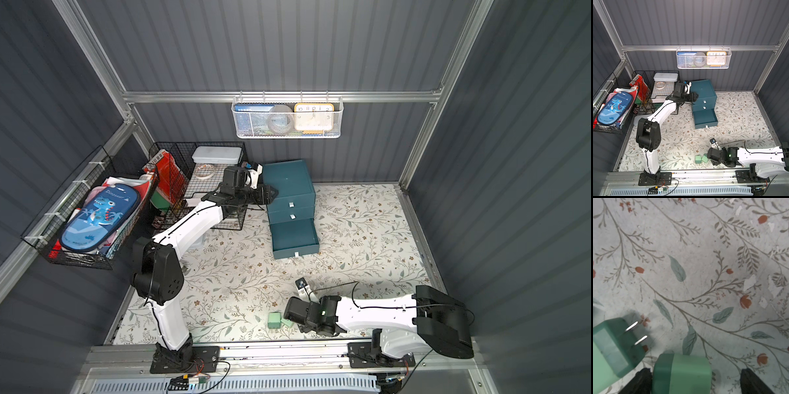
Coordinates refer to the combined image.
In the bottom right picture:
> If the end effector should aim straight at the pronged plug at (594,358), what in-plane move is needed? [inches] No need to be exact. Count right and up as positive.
(-3, 1)
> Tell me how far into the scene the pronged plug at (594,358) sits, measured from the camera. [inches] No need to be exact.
3
